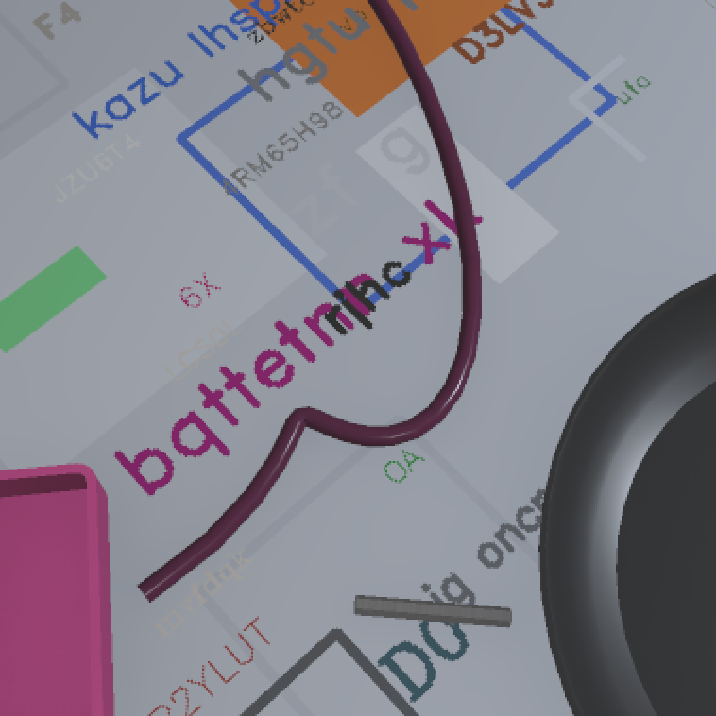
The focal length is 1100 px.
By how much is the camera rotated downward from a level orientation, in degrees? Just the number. 67
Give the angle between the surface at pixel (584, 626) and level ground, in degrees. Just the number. 27
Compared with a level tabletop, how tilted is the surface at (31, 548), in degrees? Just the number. 0
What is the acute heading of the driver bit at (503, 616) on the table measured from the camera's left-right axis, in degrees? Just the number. 4
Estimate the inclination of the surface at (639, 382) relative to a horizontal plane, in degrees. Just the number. 29
